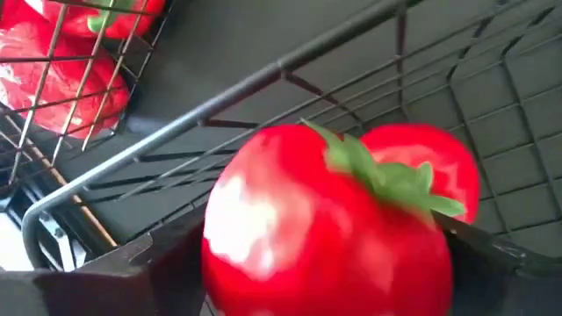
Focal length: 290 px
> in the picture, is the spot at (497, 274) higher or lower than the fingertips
Lower.
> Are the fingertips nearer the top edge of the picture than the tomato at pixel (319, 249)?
Yes.
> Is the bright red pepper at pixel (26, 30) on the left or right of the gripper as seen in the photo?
Left.
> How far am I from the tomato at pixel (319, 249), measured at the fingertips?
49 mm.
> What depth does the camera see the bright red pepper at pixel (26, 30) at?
189 mm.
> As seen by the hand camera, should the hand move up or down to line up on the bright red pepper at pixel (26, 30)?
Up.
